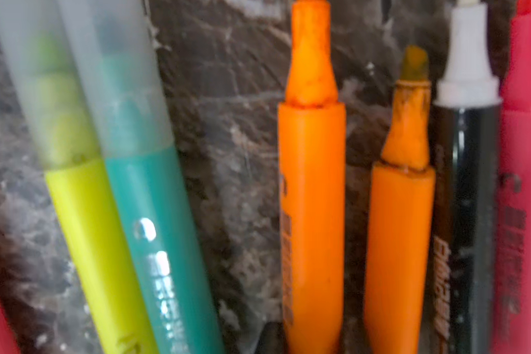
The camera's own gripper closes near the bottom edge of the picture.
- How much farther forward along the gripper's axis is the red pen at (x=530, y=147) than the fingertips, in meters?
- 0.007 meters.
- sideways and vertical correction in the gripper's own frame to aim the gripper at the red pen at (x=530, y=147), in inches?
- Move 1.9 inches to the right and 2.1 inches up.
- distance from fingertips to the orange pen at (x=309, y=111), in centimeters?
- Approximately 6.3 centimeters.
